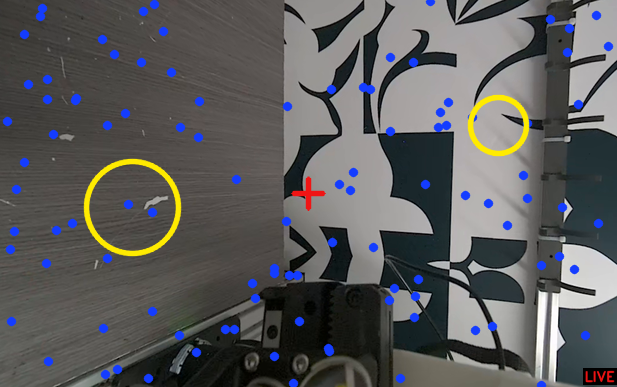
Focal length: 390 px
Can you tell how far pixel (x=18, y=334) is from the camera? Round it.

roughly 34 cm

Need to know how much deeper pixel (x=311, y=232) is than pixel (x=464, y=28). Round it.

roughly 14 cm

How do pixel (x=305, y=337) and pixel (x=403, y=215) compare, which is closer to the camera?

pixel (x=305, y=337)

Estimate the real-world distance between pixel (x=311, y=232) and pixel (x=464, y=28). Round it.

roughly 43 cm

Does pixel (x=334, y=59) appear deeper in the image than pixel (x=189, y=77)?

yes

